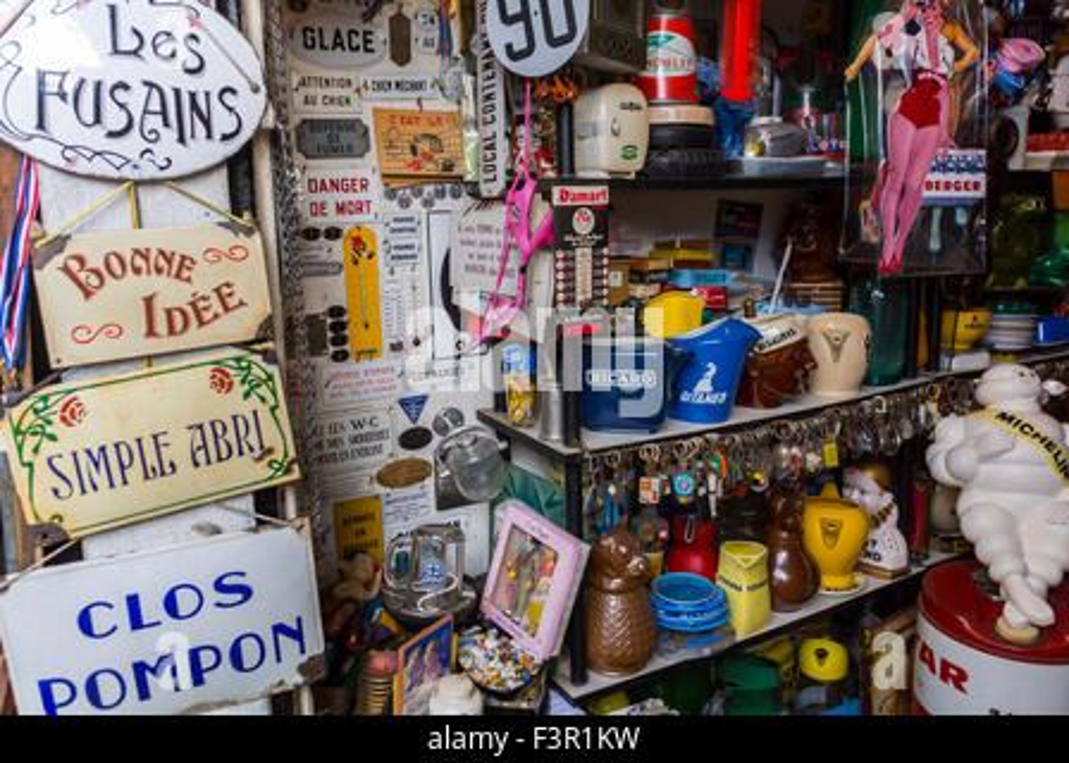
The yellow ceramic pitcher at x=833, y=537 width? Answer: approximately 0.1 metres
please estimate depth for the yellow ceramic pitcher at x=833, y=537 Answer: approximately 1.8 metres
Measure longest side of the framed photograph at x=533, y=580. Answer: approximately 0.2 metres
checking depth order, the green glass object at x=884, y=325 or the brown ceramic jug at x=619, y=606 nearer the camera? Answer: the brown ceramic jug
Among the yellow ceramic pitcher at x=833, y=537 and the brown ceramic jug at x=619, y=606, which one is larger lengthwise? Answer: the brown ceramic jug
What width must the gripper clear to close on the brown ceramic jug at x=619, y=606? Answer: approximately 0.1 metres
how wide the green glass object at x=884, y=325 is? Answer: approximately 0.1 metres
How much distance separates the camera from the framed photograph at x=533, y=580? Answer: approximately 1.6 metres
